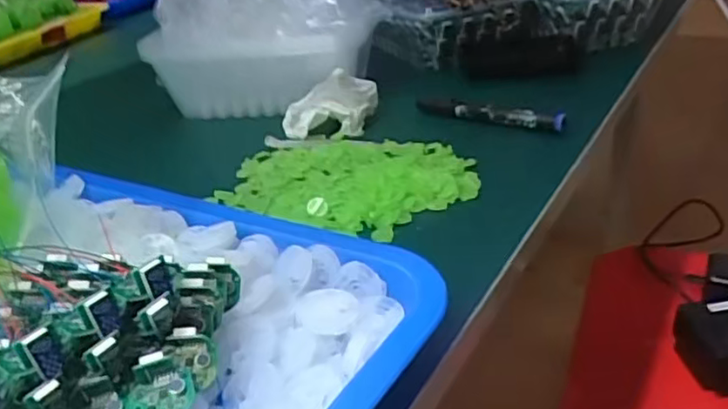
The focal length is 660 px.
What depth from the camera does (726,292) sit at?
2.066 ft

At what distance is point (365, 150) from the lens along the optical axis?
1.628 ft

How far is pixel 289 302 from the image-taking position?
1.046 ft

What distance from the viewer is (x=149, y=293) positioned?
0.256 metres

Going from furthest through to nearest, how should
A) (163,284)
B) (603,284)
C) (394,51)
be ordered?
(603,284) → (394,51) → (163,284)

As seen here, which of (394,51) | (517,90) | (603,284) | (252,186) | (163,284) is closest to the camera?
(163,284)

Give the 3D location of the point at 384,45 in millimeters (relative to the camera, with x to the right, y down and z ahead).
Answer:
(18, -140, 580)

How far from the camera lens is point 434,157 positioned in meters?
0.472

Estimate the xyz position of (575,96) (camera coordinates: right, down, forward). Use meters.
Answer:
(0.224, -0.115, 0.695)

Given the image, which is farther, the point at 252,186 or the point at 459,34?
the point at 459,34

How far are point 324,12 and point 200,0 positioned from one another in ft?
0.406

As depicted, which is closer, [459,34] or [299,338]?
[299,338]

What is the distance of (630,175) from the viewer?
1.693 m

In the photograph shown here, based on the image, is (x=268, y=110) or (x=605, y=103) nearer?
(x=268, y=110)

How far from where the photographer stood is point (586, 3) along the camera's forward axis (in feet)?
1.996

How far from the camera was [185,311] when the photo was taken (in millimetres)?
271

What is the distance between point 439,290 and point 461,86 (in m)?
0.382

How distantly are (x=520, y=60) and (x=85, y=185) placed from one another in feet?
1.348

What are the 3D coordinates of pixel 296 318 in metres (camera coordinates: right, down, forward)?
(-0.032, 0.054, 0.310)

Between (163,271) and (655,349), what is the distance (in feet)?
1.790

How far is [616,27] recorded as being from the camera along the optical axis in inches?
25.35

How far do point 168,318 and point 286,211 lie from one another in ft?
0.567

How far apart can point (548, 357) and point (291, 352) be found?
3.470 ft
